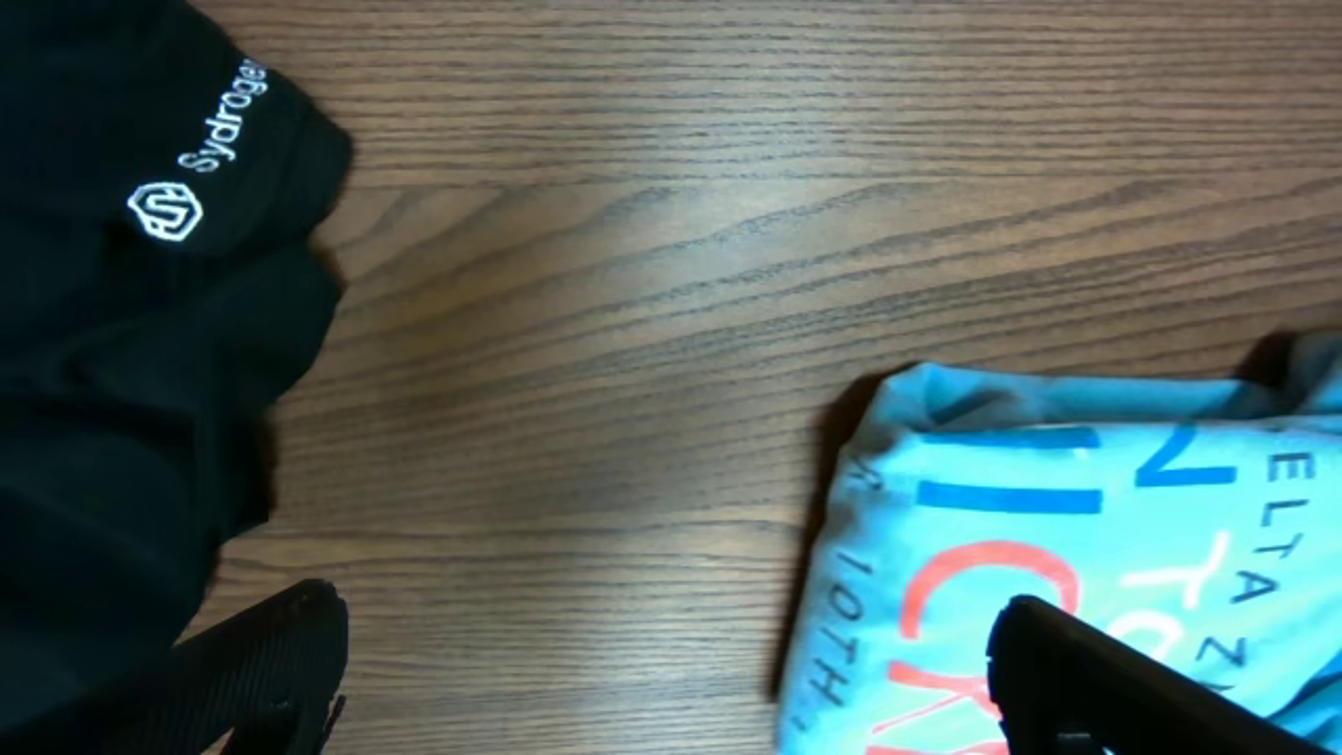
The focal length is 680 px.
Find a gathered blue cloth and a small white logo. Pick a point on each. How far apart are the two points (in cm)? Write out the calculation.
Gathered blue cloth: pixel (1120, 495), depth ≈ 20.8 cm
Small white logo: pixel (164, 206), depth ≈ 18.6 cm
Difference across the image ≈ 29.0 cm
Depth difference = 20.8 - 18.6 = 2.2 cm
Straight-line distance = √(difference across the image² + depth difference²) = √(29.0² + 2.2²) = 29.1 cm
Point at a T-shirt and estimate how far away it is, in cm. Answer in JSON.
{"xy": [175, 158], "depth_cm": 18.7}
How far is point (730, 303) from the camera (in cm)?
24.6
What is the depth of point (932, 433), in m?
0.211
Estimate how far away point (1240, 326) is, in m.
0.265
